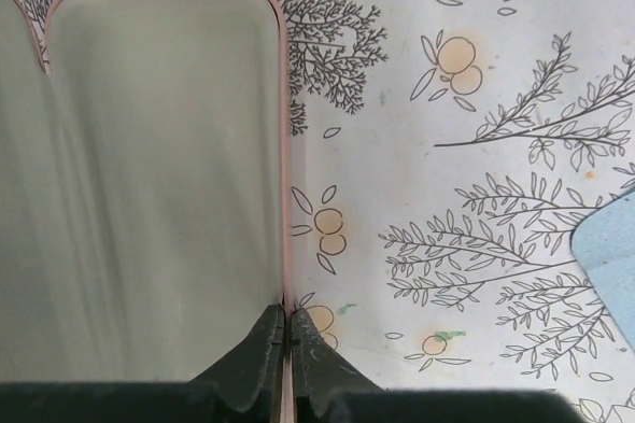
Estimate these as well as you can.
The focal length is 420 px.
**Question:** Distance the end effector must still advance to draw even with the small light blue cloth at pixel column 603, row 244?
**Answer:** 0.7 centimeters

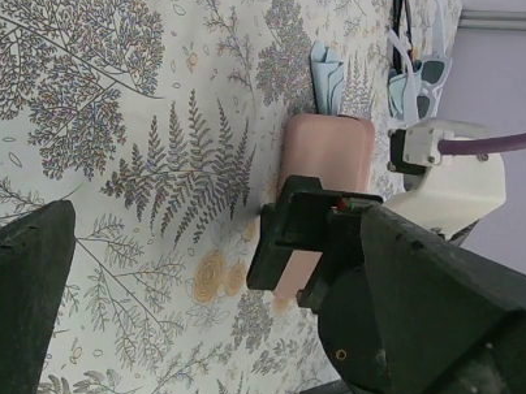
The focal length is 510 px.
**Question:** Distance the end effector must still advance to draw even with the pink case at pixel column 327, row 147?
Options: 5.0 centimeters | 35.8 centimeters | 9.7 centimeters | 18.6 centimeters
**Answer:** 18.6 centimeters

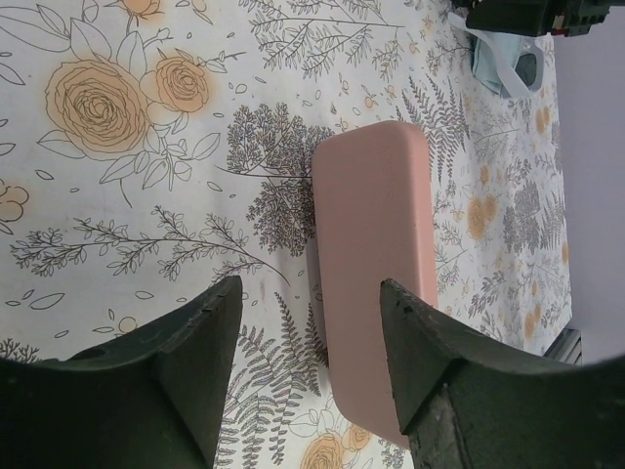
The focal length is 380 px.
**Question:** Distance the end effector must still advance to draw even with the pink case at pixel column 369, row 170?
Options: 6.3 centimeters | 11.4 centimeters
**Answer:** 6.3 centimeters

